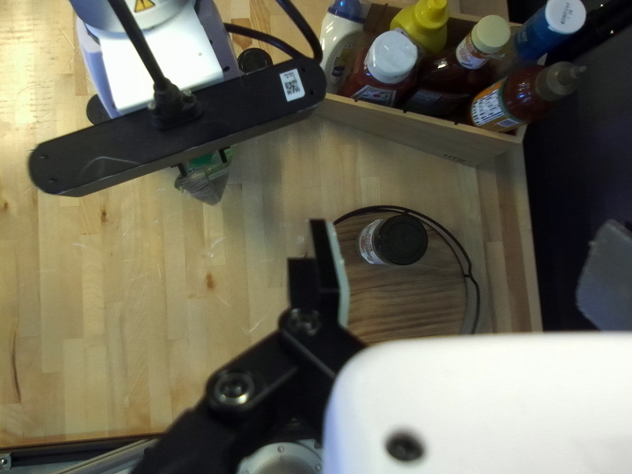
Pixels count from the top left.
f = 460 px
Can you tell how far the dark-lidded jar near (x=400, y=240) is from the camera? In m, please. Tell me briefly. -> The depth of the dark-lidded jar near (x=400, y=240) is 0.498 meters.
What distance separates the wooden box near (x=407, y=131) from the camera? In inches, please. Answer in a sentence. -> Looking through the camera, the wooden box near (x=407, y=131) is about 24.3 inches away.
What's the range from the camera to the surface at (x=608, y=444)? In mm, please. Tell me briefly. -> The surface at (x=608, y=444) is at a depth of 67 millimeters.
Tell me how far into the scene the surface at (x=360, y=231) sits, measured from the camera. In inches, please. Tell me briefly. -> The surface at (x=360, y=231) is at a depth of 24.8 inches.
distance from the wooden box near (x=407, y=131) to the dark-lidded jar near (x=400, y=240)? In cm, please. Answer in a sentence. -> The 3D distance between the wooden box near (x=407, y=131) and the dark-lidded jar near (x=400, y=240) comes to 18.9 centimeters.
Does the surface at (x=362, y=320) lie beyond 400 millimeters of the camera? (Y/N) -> Y
